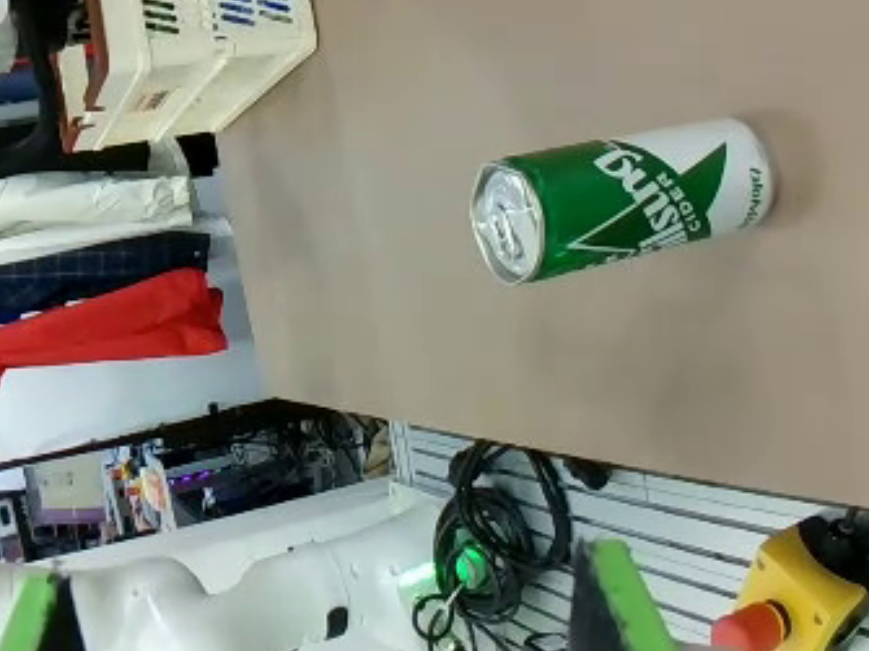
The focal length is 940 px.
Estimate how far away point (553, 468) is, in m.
0.882
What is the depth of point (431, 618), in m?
1.046
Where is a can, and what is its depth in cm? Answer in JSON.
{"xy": [564, 208], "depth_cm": 34.7}
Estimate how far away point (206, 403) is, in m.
2.904
